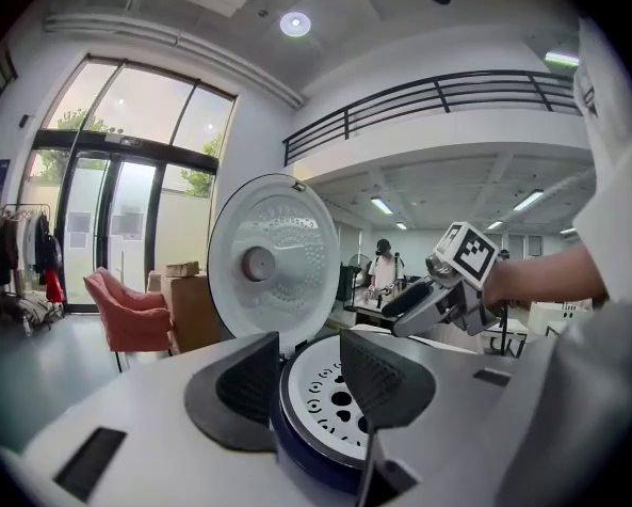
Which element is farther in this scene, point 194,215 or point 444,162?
point 194,215

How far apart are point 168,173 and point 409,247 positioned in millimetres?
6968

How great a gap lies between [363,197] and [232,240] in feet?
13.64

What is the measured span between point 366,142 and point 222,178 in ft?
7.79

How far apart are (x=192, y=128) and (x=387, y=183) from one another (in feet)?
12.61

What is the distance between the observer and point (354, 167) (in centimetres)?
209.9

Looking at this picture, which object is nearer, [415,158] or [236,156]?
[415,158]

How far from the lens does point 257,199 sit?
19.4cm

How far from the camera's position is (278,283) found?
9.21 inches

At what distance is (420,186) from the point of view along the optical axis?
2804mm

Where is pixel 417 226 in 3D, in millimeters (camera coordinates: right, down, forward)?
(3711, -971, 5343)

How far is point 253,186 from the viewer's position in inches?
7.13

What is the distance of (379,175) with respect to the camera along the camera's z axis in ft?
8.76

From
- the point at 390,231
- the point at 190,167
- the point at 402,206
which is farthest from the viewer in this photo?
the point at 390,231

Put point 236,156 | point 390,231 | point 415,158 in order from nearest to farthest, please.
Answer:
point 415,158, point 236,156, point 390,231

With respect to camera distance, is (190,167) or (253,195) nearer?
(253,195)

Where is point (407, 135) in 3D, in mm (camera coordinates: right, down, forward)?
(1122, -1425, 1546)

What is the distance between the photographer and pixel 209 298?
4.873 ft

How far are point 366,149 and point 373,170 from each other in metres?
0.69

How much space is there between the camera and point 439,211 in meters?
3.89

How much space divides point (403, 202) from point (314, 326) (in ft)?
14.37

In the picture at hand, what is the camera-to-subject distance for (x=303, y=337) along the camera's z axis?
0.803 ft

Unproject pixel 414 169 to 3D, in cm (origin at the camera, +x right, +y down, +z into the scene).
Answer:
(164.2, -139.6, 228.1)
